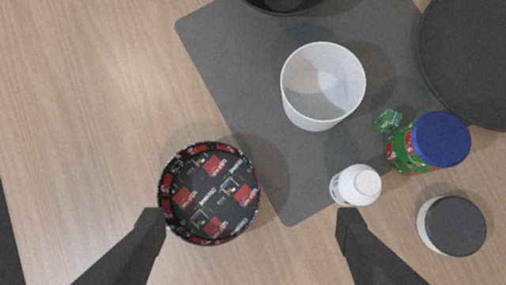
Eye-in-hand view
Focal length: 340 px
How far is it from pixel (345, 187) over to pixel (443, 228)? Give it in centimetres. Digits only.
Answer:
16.3
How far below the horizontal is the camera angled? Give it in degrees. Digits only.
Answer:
78
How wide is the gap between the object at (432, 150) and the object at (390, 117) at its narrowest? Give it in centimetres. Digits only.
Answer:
0.5
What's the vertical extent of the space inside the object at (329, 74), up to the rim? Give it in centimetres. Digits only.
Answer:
8.0
